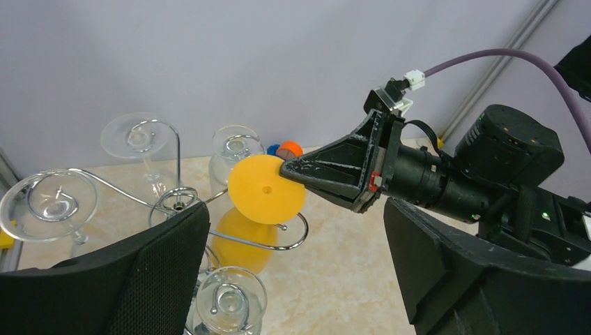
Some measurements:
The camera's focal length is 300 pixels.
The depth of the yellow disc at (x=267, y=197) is 282 mm.
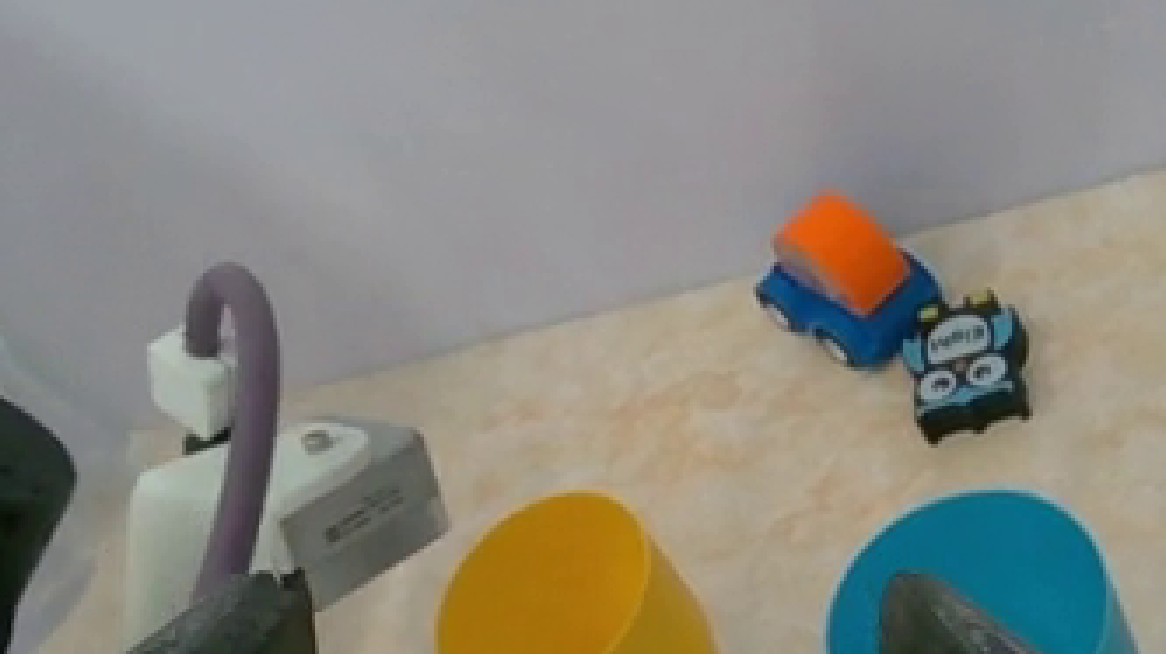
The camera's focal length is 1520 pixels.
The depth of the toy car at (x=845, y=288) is 700 mm.
